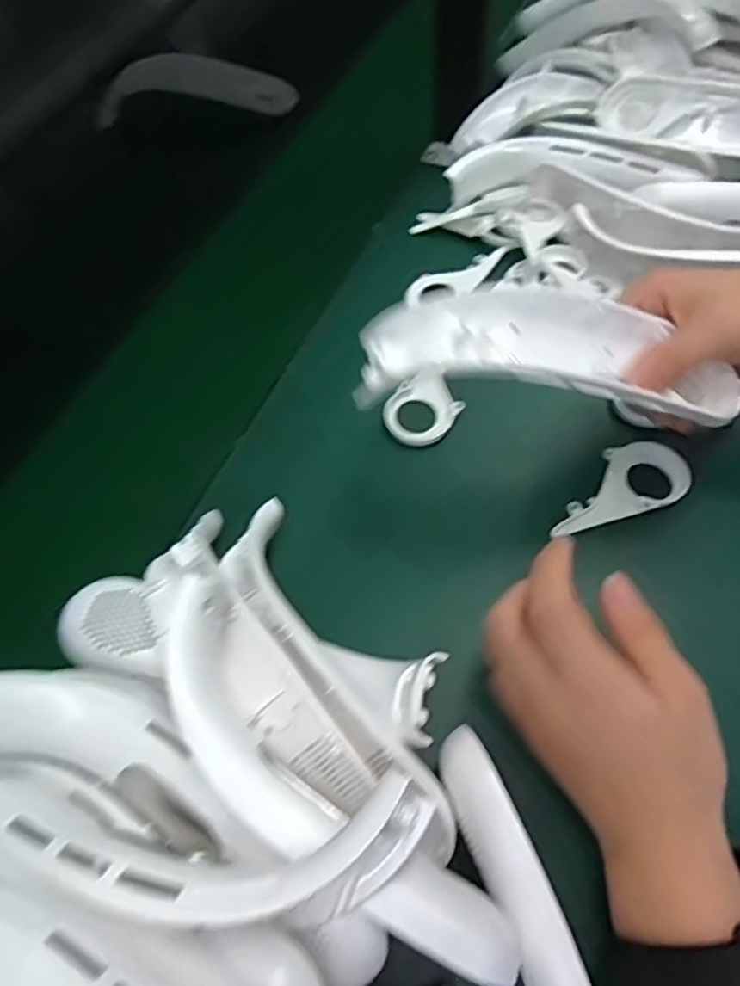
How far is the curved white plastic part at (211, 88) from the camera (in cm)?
65.6
